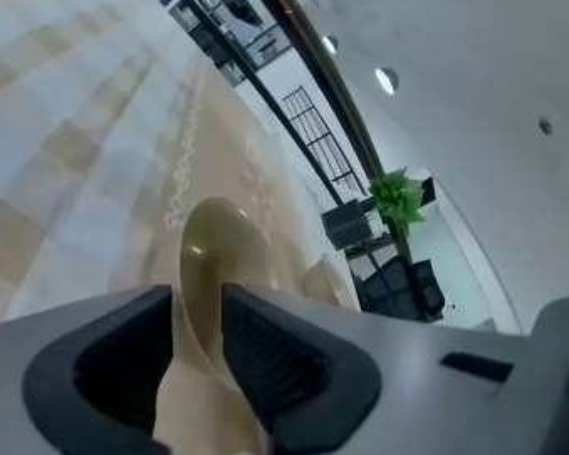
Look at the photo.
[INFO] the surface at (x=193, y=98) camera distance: 29.4 centimeters
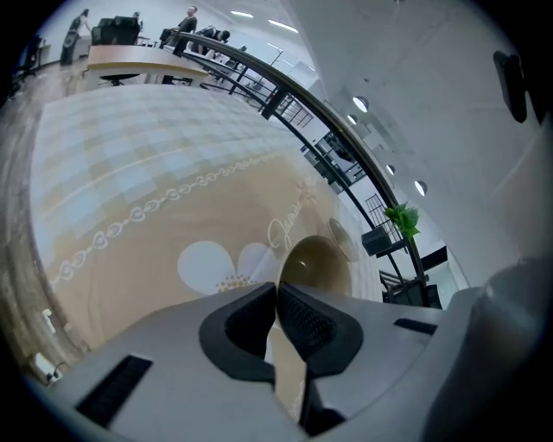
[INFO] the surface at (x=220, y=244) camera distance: 15.5 centimeters
